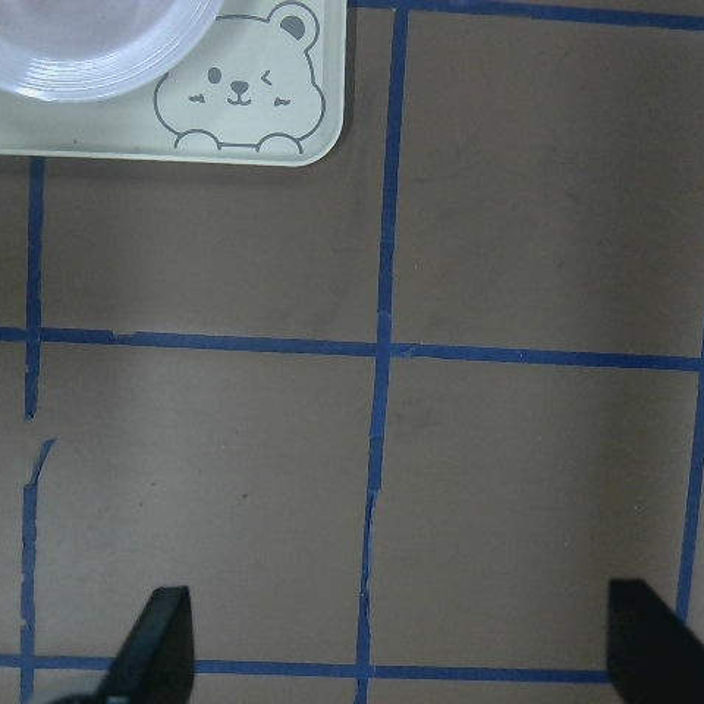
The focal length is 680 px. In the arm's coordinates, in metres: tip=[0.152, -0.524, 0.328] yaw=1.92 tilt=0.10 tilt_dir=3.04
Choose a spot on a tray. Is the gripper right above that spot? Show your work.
Tray: pixel (255, 96)
Spot straight below the gripper: (344, 421)
Gap right in the picture ≈ -0.056 m
Gap up in the picture ≈ 0.228 m
Picture right, in the arm's axes = (cos(yaw), sin(yaw)) = (cos(1.92), sin(1.92)) = (-0.342, 0.940)
Picture up, in the arm's axes = (-sin(yaw), cos(yaw)) = (-0.940, -0.342)
Move = gap right × picture right + gap up × picture up = -0.056 × (-0.342, 0.940) + 0.228 × (-0.940, -0.342) = (-0.195, -0.131) m
Goal = tip + move = (0.152, -0.524) + (-0.195, -0.131) = (-0.043, -0.655) m
Distance to move = √((-0.195)² + (-0.131)²) = 0.235 m
Lined up (within 0.02 m)? 0.235 ≥ 0.02, so no
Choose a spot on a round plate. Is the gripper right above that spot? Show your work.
Round plate: pixel (46, 50)
Spot straight below the gripper: (344, 421)
Gap right in the picture ≈ -0.195 m
Gap up in the picture ≈ 0.258 m
Picture right, in the arm's axes = (cos(yaw), sin(yaw)) = (cos(1.92), sin(1.92)) = (-0.342, 0.940)
Picture up, in the arm's axes = (-sin(yaw), cos(yaw)) = (-0.940, -0.342)
Move = gap right × picture right + gap up × picture up = -0.195 × (-0.342, 0.940) + 0.258 × (-0.940, -0.342) = (-0.176, -0.272) m
Goal = tip + move = (0.152, -0.524) + (-0.176, -0.272) = (-0.024, -0.796) m
Distance to move = √((-0.176)² + (-0.272)²) = 0.324 m
Lined up (within 0.02 m)? 0.324 ≥ 0.02, so no
